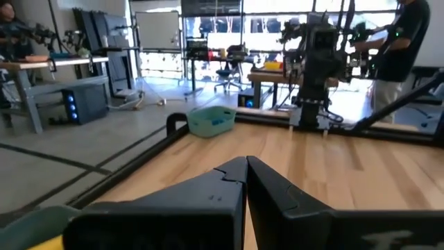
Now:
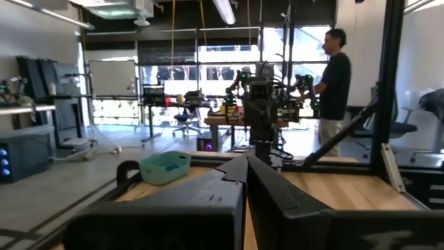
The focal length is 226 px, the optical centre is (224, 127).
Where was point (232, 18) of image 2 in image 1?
out of view
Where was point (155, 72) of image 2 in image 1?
[198, 24]
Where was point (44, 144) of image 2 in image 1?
[101, 93]
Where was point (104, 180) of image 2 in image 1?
[153, 129]
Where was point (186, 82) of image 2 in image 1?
[229, 35]
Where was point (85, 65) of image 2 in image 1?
[132, 17]
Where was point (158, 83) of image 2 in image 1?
[201, 36]
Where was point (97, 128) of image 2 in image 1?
[144, 81]
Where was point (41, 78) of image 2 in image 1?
[94, 31]
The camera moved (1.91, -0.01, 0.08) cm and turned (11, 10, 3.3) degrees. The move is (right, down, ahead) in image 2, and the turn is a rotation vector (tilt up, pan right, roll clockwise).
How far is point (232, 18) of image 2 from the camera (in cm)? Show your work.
Same point in image 1: out of view, so can't triangulate
Depth: about 429.8 cm
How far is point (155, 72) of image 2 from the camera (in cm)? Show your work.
Same point in image 1: (198, 24)
Lens distortion: small
Corrected for the turn = (198, 24) rotated by (-11, -10, -3.3) degrees = (155, 73)
Disparity in y = 73 - 72 = 1 px, too small to triangulate
Depth: about 461.2 cm
